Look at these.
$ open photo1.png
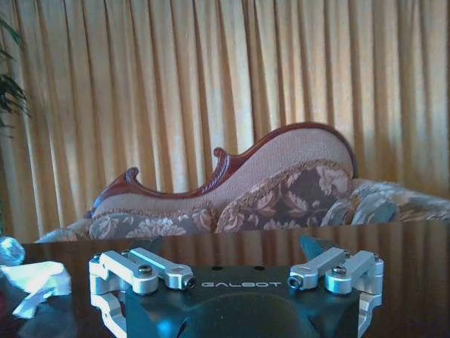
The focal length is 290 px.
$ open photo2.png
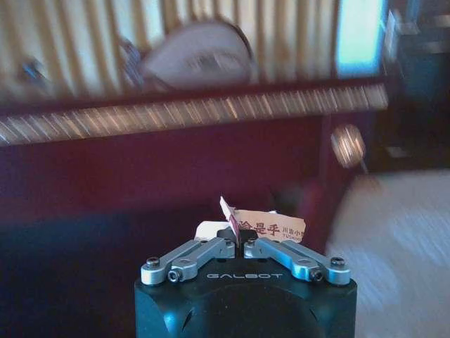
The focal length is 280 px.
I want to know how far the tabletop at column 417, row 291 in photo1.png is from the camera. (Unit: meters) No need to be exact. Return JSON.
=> {"result_m": 0.3}
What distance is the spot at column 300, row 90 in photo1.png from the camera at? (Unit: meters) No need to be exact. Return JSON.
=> {"result_m": 2.3}
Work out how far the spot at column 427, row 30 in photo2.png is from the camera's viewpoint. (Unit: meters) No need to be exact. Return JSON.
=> {"result_m": 1.5}
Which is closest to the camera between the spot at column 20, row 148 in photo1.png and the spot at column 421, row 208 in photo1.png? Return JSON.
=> {"result": "spot at column 421, row 208 in photo1.png"}
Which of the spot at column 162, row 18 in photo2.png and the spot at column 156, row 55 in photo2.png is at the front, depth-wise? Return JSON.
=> {"result": "spot at column 156, row 55 in photo2.png"}
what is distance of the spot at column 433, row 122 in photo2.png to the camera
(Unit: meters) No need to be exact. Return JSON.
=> {"result_m": 1.7}
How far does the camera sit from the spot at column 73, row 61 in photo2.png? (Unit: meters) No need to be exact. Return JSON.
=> {"result_m": 1.7}
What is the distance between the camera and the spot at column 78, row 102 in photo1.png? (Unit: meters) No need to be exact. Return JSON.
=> {"result_m": 2.3}
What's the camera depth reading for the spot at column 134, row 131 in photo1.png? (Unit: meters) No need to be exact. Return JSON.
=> {"result_m": 2.3}
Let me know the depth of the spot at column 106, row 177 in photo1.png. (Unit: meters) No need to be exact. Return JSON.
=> {"result_m": 2.4}
